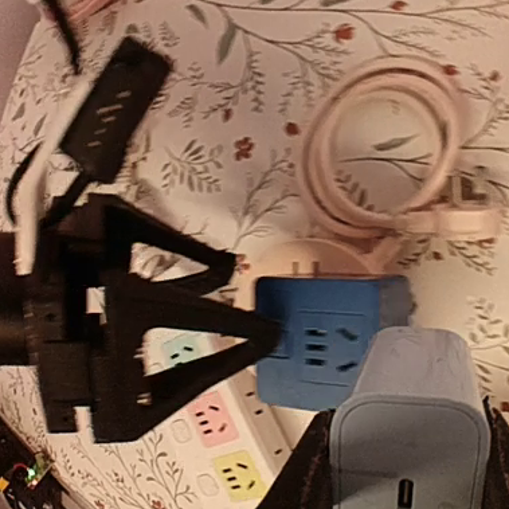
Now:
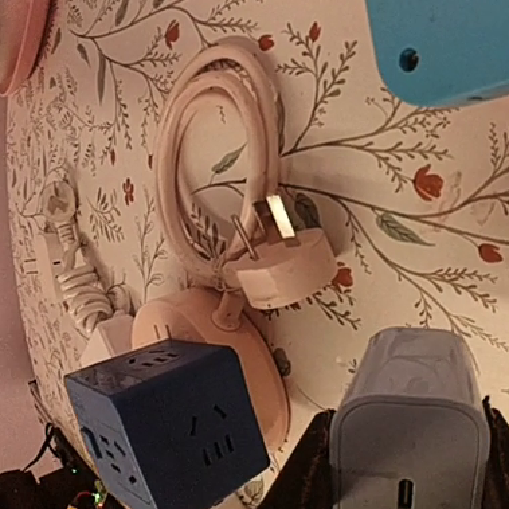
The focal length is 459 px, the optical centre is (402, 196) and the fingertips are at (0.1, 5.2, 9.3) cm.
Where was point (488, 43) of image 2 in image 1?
out of view
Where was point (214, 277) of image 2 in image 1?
[372, 227]
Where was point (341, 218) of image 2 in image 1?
[496, 197]
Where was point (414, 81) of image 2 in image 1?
out of view
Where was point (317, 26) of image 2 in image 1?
[498, 73]
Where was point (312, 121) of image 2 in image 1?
[483, 131]
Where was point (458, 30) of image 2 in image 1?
out of view
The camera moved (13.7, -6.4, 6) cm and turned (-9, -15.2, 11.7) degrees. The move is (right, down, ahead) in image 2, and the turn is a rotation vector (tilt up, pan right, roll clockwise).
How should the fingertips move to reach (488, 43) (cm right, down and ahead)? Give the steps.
Same point in image 1: out of view, so can't triangulate
Depth ≈ 9.2 cm
Right of the camera ≈ 1.8 cm
Down from the camera ≈ -3.2 cm
Offset = (right, down, depth) - fingertips = (1.8, -3.2, 9.2) - (0.1, 5.2, 9.3) = (1.7, -8.4, -0.1) cm
Would the fingertips close on that exact spot? no
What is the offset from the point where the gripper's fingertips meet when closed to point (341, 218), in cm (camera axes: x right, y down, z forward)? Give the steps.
Same point in image 1: (496, 197)
Lens distortion: small
With the camera's turn undone = (496, 197) rotated by (9, 15.2, -11.7) degrees = (626, 86)
Disparity in x = 626 - 341 = 285 px
Pixels from centre = 626 - 402 = 224 px
Depth = (focal length * move right - pixels from centre * move ahead) / disparity = (459 * 13.7 - 224 * 6) / 285 = (6288.3 - 1344) / 285 = 4944.3 / 285 = 17.3 cm
Right of the camera = (x - centre x) * depth / focal length = (341 - 402) * 17.3 / 459 = -2.3 cm
Down from the camera = (y - centre y) * depth / focal length = (218 - 196) * 17.3 / 459 = 0.8 cm
Offset = (right, down, depth) - fingertips = (-2.3, 0.8, 17.3) - (0.1, 5.2, 9.3) = (-2.4, -4.4, 8.0) cm
Would the fingertips close on that exact spot? no
